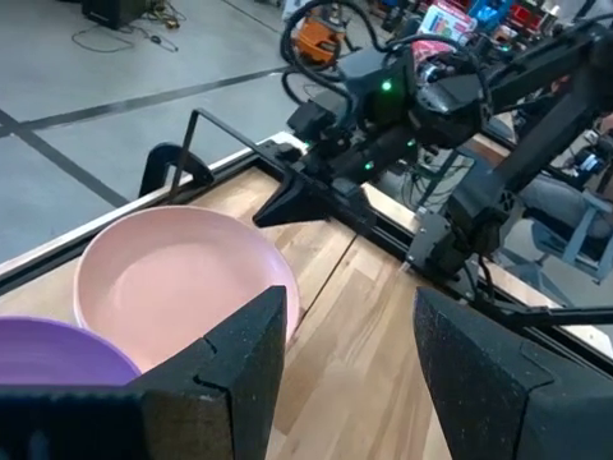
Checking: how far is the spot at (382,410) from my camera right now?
Around 45.1 centimeters
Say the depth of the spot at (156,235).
Around 42.3 centimeters
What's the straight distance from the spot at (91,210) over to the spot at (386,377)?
Around 157.5 centimeters
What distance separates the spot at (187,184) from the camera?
Around 59.2 centimeters
